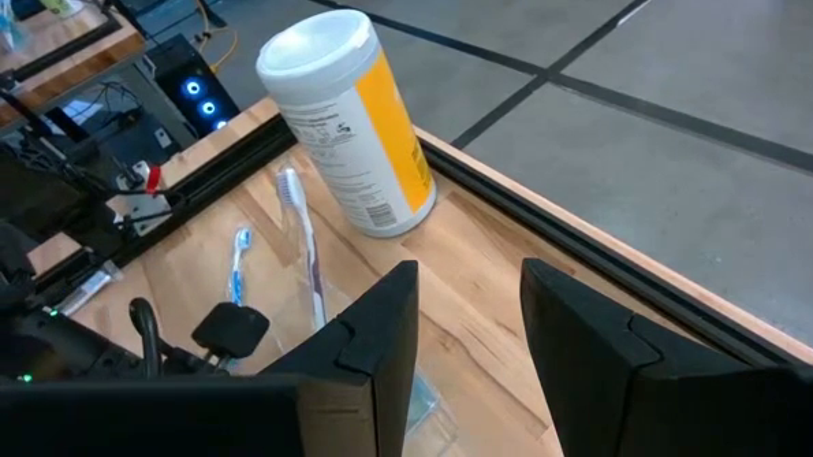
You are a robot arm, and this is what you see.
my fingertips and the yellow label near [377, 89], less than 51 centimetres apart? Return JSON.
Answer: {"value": true}
